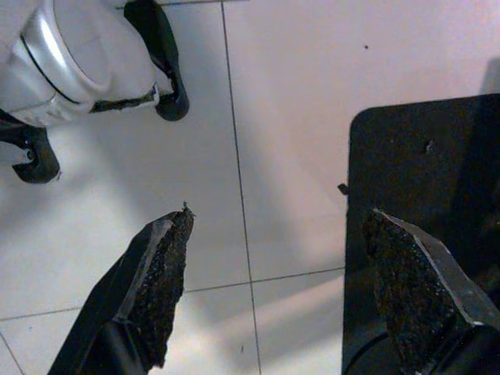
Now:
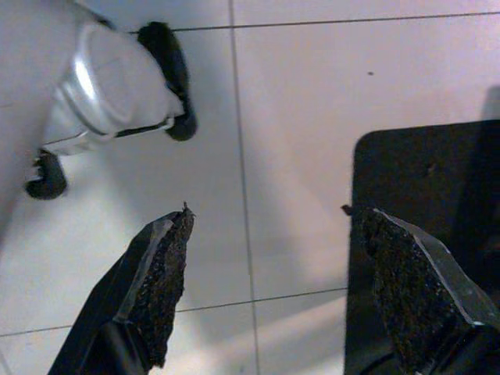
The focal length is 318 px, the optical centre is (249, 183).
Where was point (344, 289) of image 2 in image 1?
[342, 269]
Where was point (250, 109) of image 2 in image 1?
[243, 87]
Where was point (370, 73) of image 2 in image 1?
[366, 47]
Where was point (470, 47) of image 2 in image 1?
[471, 17]
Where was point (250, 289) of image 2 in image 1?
[248, 270]
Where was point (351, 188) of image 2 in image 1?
[347, 167]
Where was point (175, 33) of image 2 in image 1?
[164, 7]
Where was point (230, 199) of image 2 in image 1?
[225, 180]
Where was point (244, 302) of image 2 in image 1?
[242, 283]
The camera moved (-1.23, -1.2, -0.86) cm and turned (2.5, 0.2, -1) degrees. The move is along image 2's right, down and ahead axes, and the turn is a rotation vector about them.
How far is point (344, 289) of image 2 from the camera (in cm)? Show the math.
In image 1: (342, 269)
Lens distortion: small
Corrected for the turn = (342, 269) rotated by (-2.5, -0.2, 1) degrees = (340, 286)
Disparity in x = 340 - 344 = -4 px, too small to triangulate
Depth by eye ≈ 75.2 cm
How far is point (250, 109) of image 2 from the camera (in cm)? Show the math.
In image 1: (243, 87)
Lens distortion: small
Corrected for the turn = (243, 87) rotated by (-2.5, -0.2, 1) degrees = (244, 102)
Disparity in y = 102 - 109 = -7 px, too small to triangulate
Depth by eye ≈ 59.7 cm
